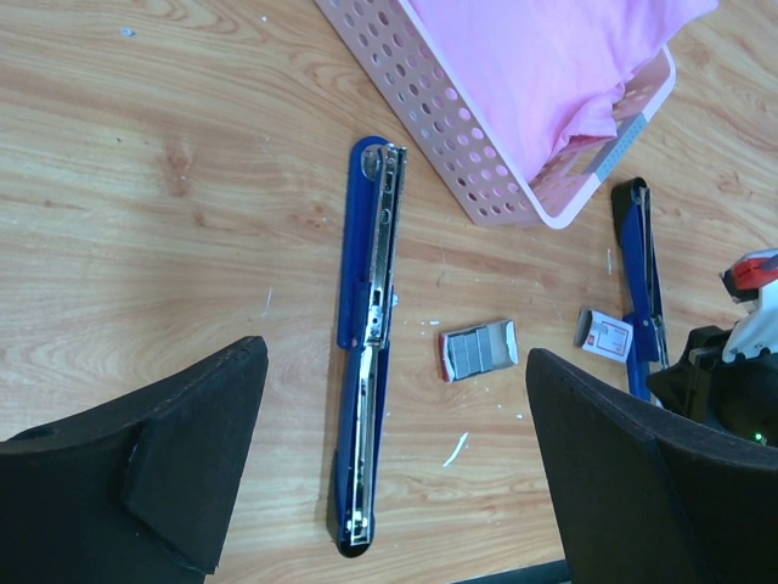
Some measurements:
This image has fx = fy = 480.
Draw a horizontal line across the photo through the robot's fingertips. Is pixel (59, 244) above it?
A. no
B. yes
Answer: B.
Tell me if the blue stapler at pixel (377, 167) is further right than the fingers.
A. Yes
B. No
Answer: B.
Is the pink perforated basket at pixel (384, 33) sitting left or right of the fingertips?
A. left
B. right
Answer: A.
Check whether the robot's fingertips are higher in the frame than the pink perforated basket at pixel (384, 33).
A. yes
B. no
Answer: B.
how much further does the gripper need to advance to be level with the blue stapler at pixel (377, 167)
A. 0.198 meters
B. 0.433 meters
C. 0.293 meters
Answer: A.
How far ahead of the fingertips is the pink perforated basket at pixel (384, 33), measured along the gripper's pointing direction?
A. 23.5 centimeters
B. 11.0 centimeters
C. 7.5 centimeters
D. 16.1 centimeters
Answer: A.
